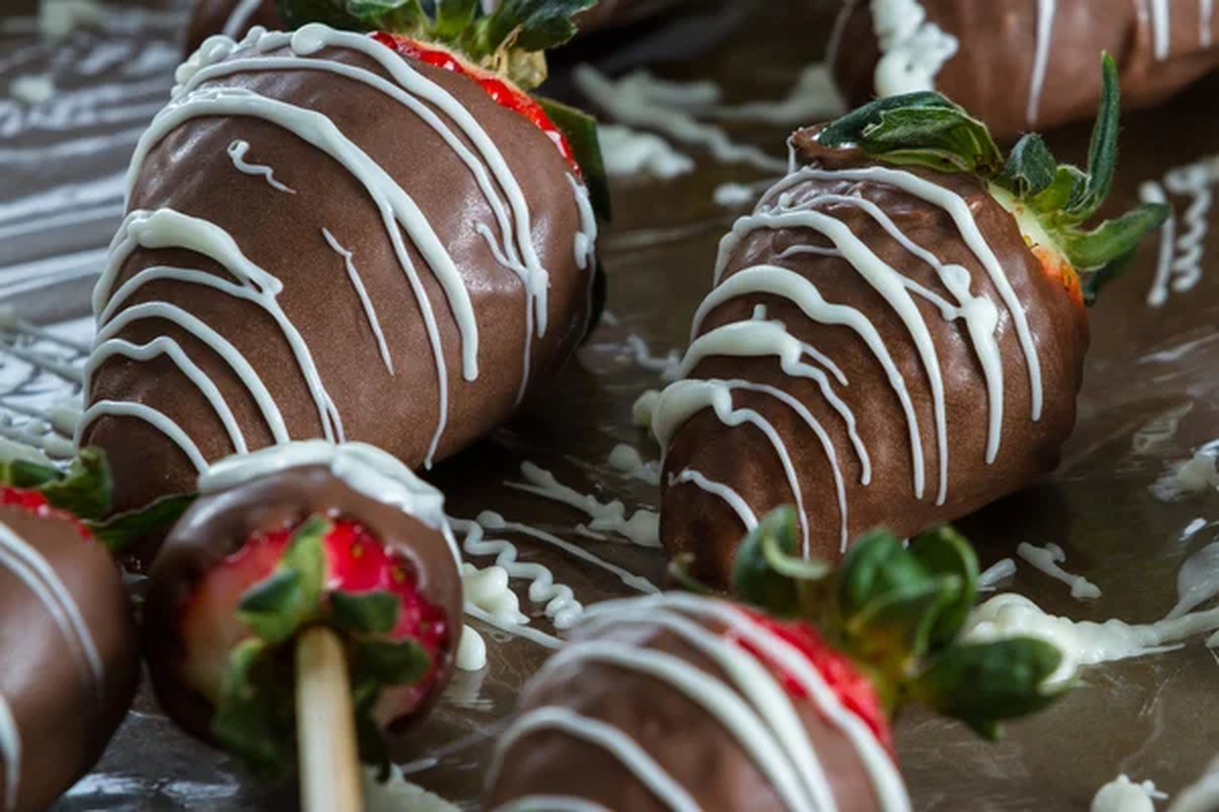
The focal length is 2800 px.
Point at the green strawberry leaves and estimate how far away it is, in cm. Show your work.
Location: (903, 618)
Edges: (744, 540), (1053, 699)
Size in the image = sqrt((1053 - 744)**2 + (699 - 540)**2) = 348 px
Actual size ~ 2.7 cm
Distance = focal length * actual size / size in the image = 2800 * 2.7 / 348 = 21.7 cm
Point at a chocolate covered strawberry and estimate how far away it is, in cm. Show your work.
Location: (888, 331)
Edges: (669, 551), (1116, 108)
Size in the image = sqrt((1116 - 669)**2 + (551 - 108)**2) = 629 px
Actual size ~ 6.0 cm
Distance = focal length * actual size / size in the image = 2800 * 6.0 / 629 = 26.7 cm
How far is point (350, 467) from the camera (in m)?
0.23
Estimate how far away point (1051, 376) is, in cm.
27.0
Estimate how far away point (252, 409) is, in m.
0.26
